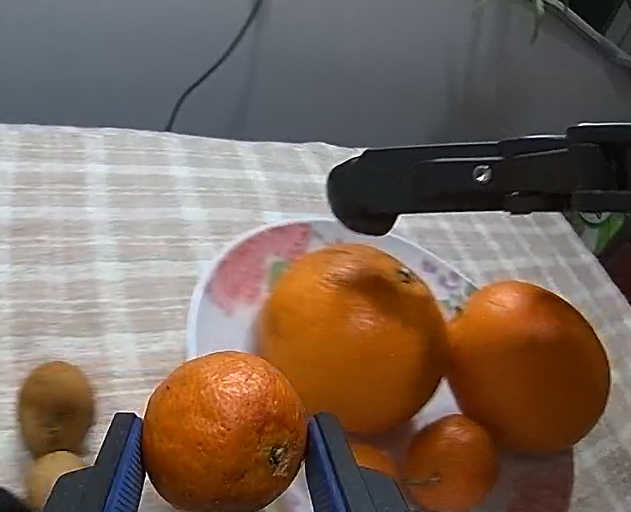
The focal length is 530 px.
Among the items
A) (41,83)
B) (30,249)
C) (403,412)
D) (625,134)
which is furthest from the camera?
(41,83)

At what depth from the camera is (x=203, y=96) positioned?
18.87 inches

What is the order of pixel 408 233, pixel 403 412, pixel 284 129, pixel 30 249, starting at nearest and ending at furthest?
pixel 403 412 < pixel 30 249 < pixel 408 233 < pixel 284 129

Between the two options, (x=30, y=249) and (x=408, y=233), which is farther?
(x=408, y=233)

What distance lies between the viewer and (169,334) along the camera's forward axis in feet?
0.674

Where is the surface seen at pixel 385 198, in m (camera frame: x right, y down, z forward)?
(0.020, -0.016, 0.146)

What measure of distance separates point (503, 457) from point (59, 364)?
0.182 metres

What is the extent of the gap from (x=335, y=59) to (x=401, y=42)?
0.077m

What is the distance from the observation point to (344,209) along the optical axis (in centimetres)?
15.6

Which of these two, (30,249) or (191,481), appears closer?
(191,481)

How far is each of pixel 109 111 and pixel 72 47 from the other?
7.4cm

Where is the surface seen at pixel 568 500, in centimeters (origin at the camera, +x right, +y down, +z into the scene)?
(10.8, 9.6, 18.3)

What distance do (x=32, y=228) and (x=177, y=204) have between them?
0.258ft

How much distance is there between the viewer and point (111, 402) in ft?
0.562

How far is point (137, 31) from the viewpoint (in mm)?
402

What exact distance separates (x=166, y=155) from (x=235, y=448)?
231 millimetres

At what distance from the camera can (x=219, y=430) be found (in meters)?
0.098

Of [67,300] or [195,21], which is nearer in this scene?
[67,300]

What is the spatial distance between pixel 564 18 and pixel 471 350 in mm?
574

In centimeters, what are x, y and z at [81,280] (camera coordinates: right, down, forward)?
(-9.7, 1.0, 20.4)

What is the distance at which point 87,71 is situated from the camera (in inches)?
16.03

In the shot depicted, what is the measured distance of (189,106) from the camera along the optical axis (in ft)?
1.574

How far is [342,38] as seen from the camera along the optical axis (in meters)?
0.492
